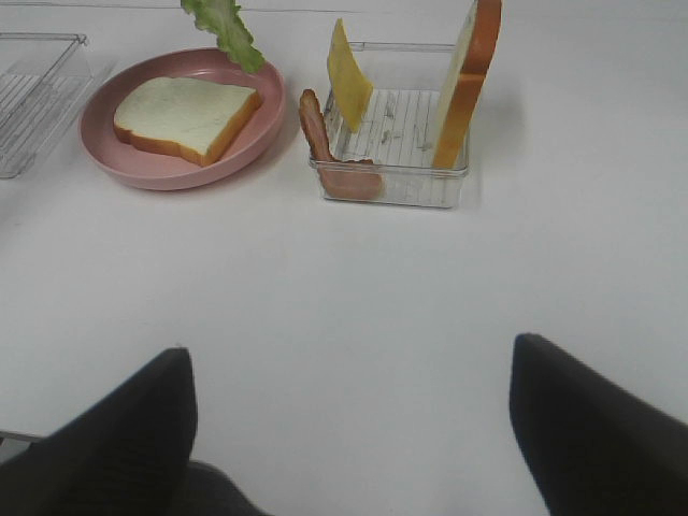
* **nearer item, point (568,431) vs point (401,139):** point (568,431)
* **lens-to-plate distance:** 51.7 centimeters
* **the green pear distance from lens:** green pear not visible
